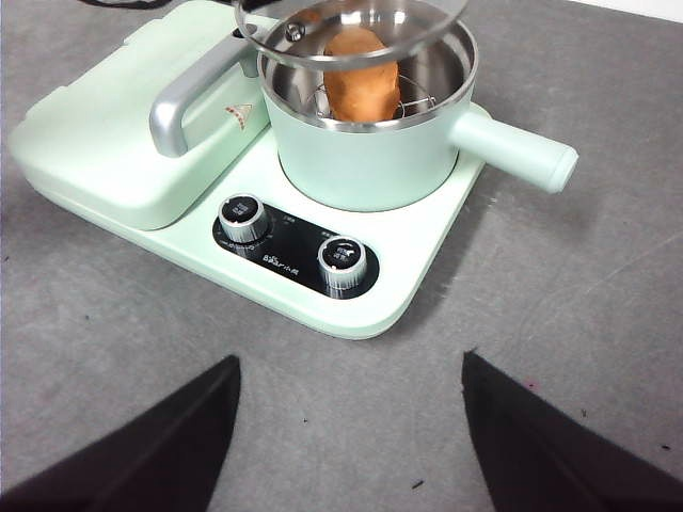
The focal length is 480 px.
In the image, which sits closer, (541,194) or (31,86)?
(541,194)

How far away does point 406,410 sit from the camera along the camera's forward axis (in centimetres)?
34.0

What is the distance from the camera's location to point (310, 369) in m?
0.36

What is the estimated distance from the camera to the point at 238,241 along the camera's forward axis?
355mm

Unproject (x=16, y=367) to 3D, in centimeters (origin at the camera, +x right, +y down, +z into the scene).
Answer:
(-25.6, 8.7, 37.0)

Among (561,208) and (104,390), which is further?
(561,208)

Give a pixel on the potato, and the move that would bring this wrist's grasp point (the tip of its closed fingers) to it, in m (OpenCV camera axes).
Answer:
(361, 73), offset (0.007, -0.155, 0.209)

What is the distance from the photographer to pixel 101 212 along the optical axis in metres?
0.38

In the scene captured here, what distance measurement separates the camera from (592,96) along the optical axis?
0.53 meters

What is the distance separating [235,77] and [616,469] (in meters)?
0.40

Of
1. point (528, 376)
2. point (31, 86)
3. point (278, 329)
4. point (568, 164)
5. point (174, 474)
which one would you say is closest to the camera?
point (174, 474)

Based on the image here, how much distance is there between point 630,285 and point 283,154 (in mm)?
298

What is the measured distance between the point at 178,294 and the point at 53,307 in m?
0.10

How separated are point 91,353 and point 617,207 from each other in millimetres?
463

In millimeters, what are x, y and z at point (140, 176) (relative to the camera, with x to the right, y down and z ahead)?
(-155, -58, 358)

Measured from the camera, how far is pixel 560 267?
404 millimetres

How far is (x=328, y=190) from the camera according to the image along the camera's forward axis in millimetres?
363

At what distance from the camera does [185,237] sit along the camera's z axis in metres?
0.36
